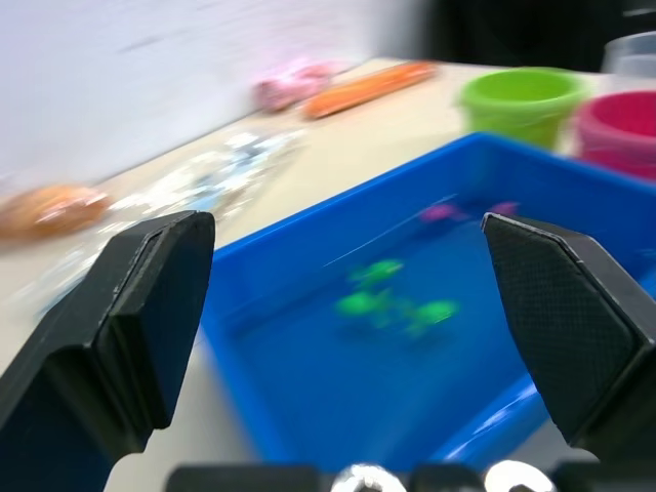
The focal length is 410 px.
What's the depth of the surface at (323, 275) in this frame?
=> ~30.9 cm
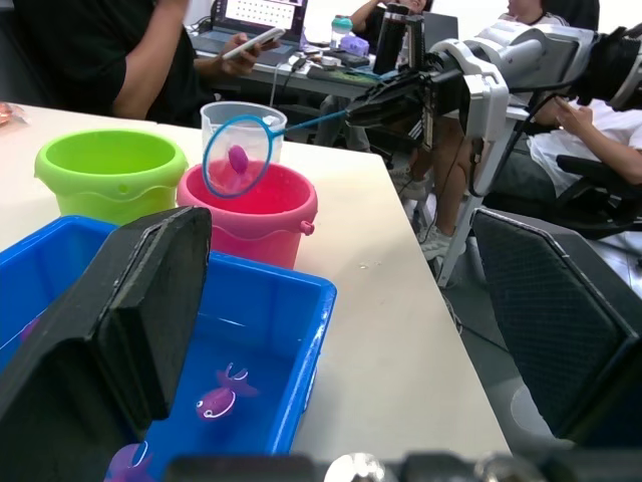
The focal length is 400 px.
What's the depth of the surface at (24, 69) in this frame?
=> ~81.3 cm
